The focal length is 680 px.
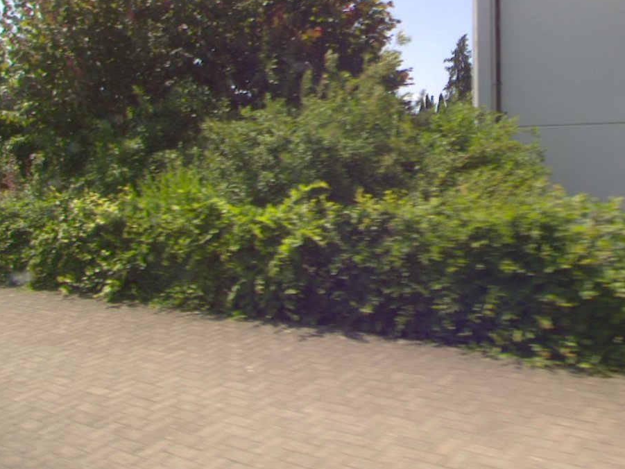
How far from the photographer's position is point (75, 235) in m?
7.53

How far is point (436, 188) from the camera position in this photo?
6.79 metres

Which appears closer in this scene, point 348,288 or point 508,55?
point 348,288

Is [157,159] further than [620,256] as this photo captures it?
Yes

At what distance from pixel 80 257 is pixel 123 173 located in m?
0.95

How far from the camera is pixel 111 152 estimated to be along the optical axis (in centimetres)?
835

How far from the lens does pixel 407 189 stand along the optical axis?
709 centimetres

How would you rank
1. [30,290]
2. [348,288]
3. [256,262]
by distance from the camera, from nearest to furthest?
[348,288]
[256,262]
[30,290]

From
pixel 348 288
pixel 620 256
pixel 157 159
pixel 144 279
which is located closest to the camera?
pixel 620 256

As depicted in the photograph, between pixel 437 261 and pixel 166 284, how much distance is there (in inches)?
119

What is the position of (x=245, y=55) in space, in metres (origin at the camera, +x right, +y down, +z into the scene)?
(-0.86, -2.24, 8.80)

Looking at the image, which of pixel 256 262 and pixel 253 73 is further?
pixel 253 73

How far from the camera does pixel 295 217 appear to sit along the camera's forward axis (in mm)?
6380

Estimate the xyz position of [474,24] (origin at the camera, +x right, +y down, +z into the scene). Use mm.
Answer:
(2756, -3427, 11204)

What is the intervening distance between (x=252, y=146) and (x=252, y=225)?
147cm

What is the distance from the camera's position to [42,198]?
8.42m

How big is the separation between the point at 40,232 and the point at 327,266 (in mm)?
3495

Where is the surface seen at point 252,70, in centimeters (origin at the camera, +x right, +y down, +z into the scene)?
(-85, -224, 963)

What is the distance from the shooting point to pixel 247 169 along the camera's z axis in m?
7.09

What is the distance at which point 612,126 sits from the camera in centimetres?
991

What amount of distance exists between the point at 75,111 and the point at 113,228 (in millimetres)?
3098

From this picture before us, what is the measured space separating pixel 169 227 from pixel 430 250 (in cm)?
248

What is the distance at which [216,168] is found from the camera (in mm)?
6921
